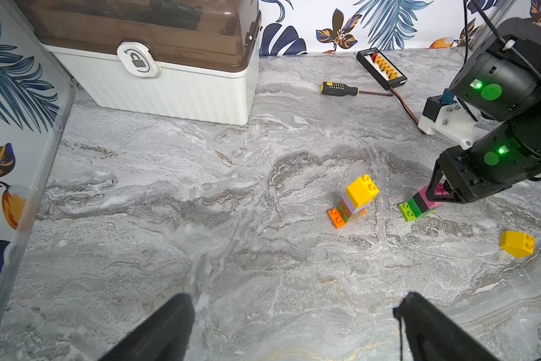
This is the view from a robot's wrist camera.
Operator question: is the yellow top brick at 362,190 on the right of the gripper?
Yes

how far forward must the claw go to be level with the yellow top brick at 362,190
Give it in metres. Reply in plain English.
The fingertips would come level with the yellow top brick at 362,190 after a forward move of 0.222 metres.

